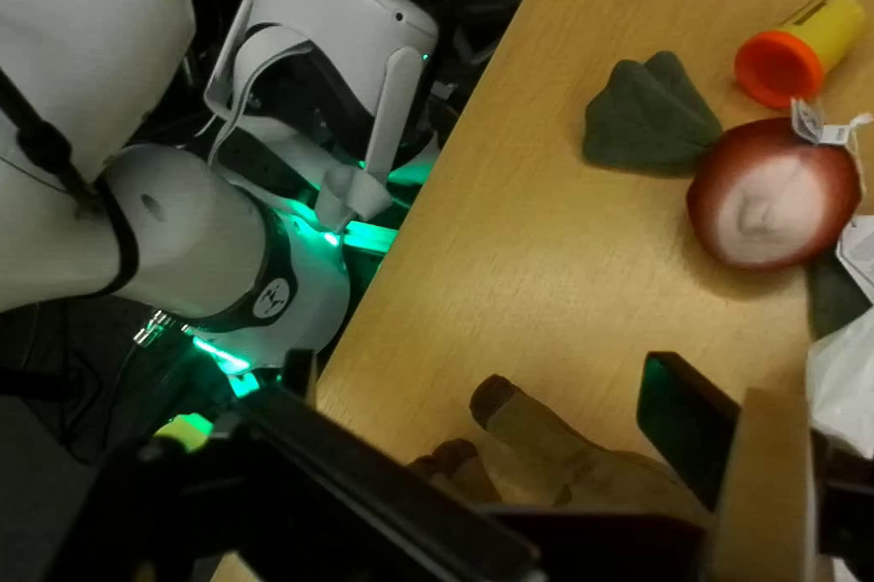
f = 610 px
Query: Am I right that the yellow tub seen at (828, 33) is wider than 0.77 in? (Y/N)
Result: Y
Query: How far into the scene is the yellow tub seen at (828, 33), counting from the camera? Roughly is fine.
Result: Around 35 cm.
